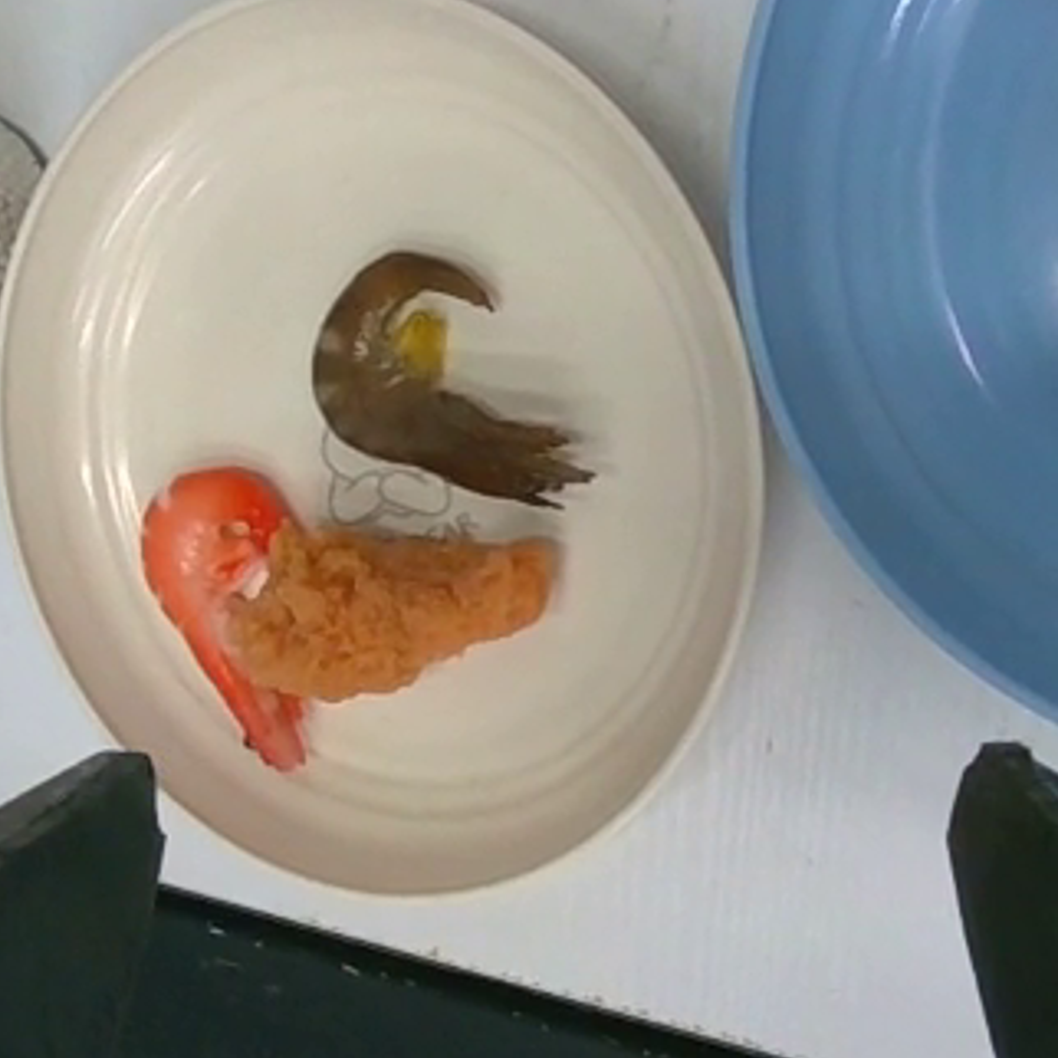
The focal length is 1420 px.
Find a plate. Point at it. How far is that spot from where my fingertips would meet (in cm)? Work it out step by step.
Where the fingertips would meet: at (554, 774), depth: about 14.9 cm
Plate: at (550, 231), depth: about 29.5 cm
Ahead = object depth - fingertip depth = 29.5 - 14.9 = 14.6 cm
Right of the fingertips: about -0.2 cm
Down from the fingertips: about -9.5 cm
Distance = sqrt(ahead^2 + right^2 + down^2) = sqrt(14.6^2 + (-0.2)^2 + (-9.5)^2) = 17.4 cm
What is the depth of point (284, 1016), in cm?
38.6
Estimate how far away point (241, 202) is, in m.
0.327
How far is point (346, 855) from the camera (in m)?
0.339
